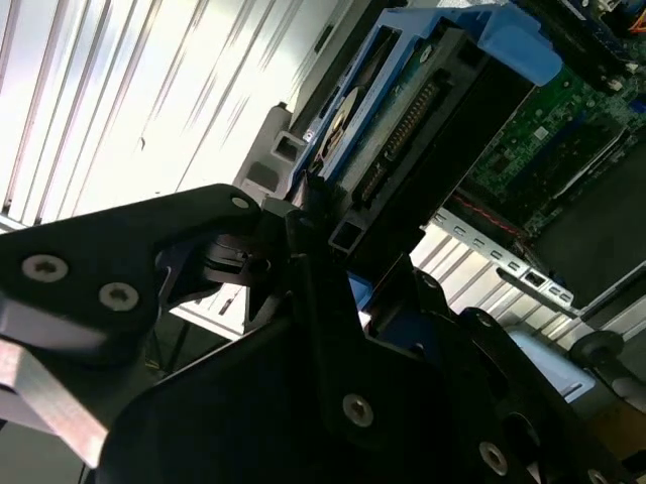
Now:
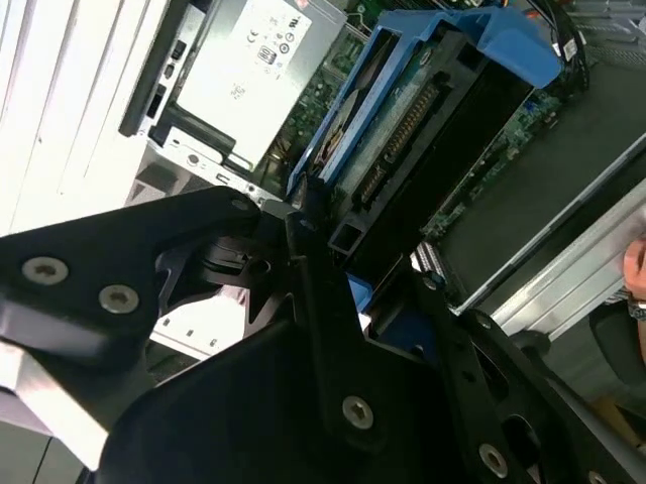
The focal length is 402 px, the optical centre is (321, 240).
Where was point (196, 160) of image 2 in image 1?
hidden
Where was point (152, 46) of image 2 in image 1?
[341, 49]
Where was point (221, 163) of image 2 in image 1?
hidden
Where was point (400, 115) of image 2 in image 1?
moved
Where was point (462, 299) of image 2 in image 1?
[587, 300]
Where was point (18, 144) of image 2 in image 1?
[121, 144]
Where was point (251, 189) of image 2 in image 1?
hidden
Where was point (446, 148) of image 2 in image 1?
moved
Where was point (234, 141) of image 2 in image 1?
hidden
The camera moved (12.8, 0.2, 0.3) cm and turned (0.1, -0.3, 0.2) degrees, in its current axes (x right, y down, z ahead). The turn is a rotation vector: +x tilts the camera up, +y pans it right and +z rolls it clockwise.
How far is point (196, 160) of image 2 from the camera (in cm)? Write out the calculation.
In image 1: hidden, so can't triangulate
Depth by eye ~ 30.9 cm
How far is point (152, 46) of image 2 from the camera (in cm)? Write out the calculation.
In image 1: (341, 49)
Lens distortion: small
With the camera's turn undone = (341, 49) rotated by (-0.1, 0.3, -0.2) degrees = (342, 50)
Parallax in x = 342 - 152 = 190 px
Pixels from centre = 342 - 321 = 21 px
Depth = (focal length * move right - pixels from centre * move ahead) / parallax = (402 * 12.8 - 21 * 0.3) / 190 = (5145.6 - 6.3) / 190 = 5139.3 / 190 = 27.0 cm
